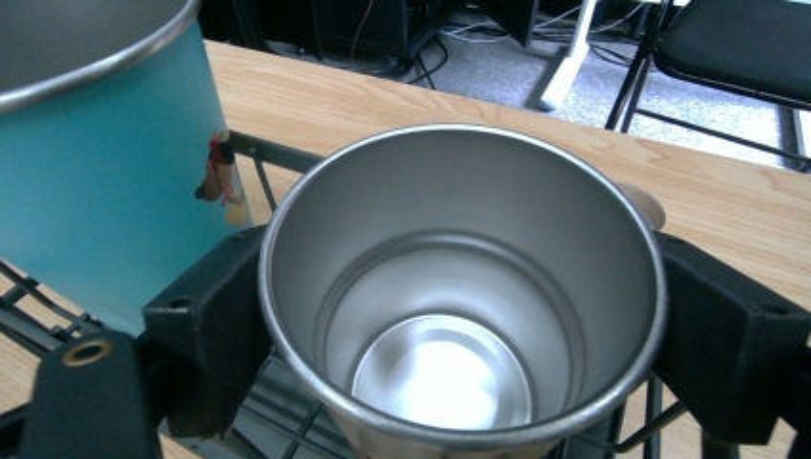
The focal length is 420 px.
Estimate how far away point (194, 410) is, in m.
0.07
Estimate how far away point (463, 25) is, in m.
1.89
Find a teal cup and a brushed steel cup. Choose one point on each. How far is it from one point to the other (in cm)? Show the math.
Teal cup: pixel (104, 180), depth ~ 9.0 cm
Brushed steel cup: pixel (460, 287), depth ~ 13.0 cm
Gap across the image ~ 8.8 cm
Depth gap = 13.0 - 9.0 = 4.0 cm
Straight-line distance = sqrt(gap across the image**2 + depth gap**2) = sqrt(8.8**2 + 4.0**2) = 9.7 cm
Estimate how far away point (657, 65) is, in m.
0.81
